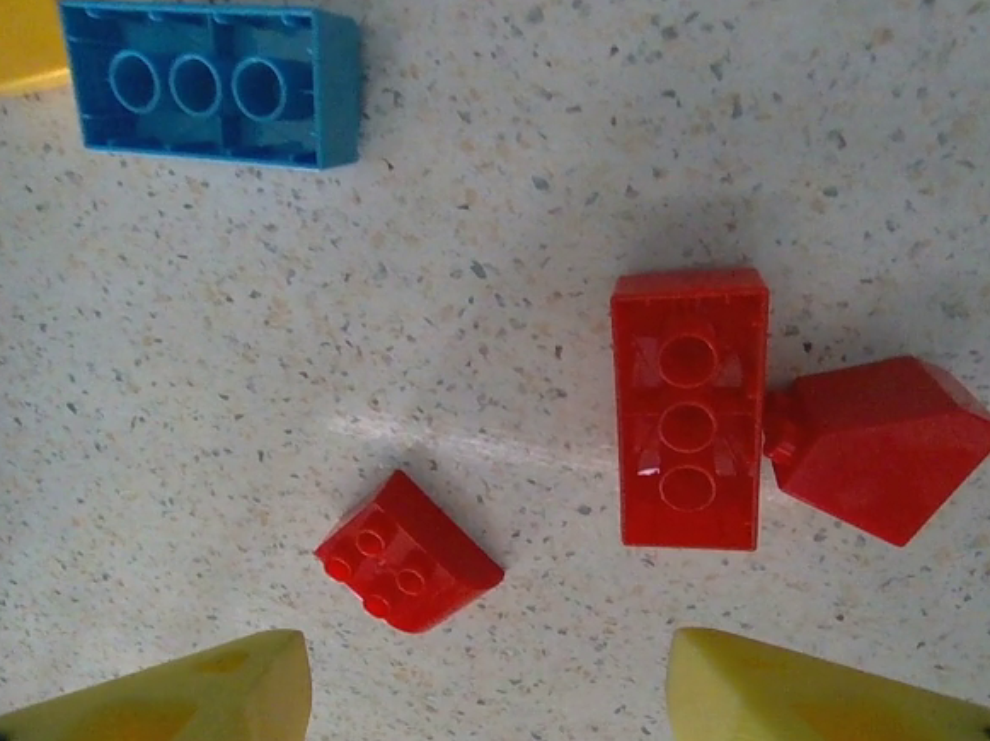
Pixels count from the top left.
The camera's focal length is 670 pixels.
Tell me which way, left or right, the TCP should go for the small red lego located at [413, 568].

Left, that's it.

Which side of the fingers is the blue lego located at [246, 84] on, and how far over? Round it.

Something like 0.05 meters left.

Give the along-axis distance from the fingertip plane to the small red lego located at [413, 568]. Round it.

About 0.08 meters along the axis.

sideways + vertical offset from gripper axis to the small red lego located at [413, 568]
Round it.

It's 0.02 meters left and 0.05 meters down in the gripper's frame.

